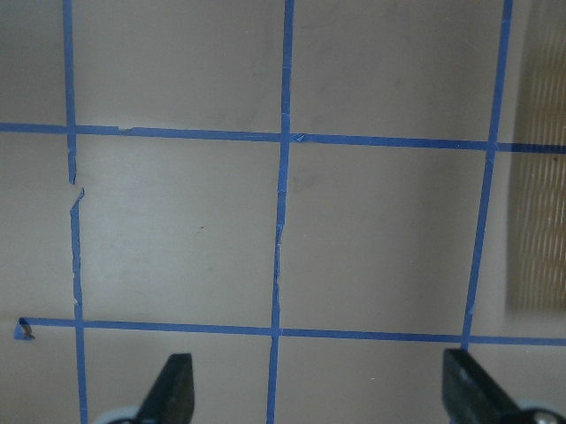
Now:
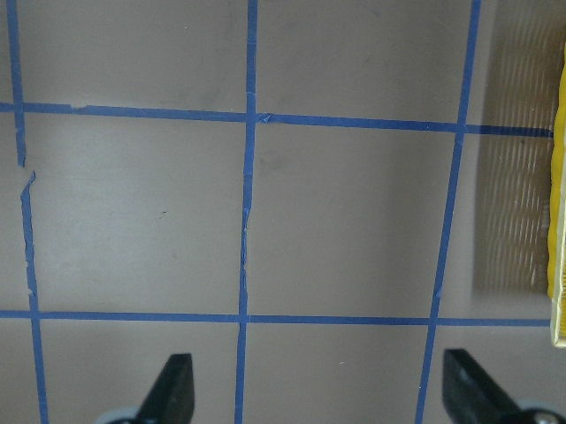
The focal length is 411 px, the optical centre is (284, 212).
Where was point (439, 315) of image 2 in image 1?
[472, 333]
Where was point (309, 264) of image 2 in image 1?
[340, 279]
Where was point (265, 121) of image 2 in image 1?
[299, 141]
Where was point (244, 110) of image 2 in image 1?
[279, 131]
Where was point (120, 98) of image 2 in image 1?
[163, 120]
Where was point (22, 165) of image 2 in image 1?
[72, 183]
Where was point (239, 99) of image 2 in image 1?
[274, 120]
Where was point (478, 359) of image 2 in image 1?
[513, 379]
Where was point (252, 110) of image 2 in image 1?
[286, 131]
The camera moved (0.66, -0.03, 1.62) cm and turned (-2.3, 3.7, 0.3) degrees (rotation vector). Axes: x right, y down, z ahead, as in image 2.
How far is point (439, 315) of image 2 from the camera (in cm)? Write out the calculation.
Match in image 1: (472, 333)
Lens distortion: small
Without the rotation = (472, 333) rotated by (2.3, -3.7, -0.3) degrees = (440, 311)
Disparity in y = 311 - 315 = -4 px, too small to triangulate
Depth ~ 51.6 cm
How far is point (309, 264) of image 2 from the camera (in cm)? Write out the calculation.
Match in image 1: (340, 279)
Lens distortion: small
Without the rotation = (340, 279) rotated by (2.3, -3.7, -0.3) degrees = (313, 262)
Disparity in x = 313 - 309 = 4 px, too small to triangulate
Depth ~ 49.2 cm
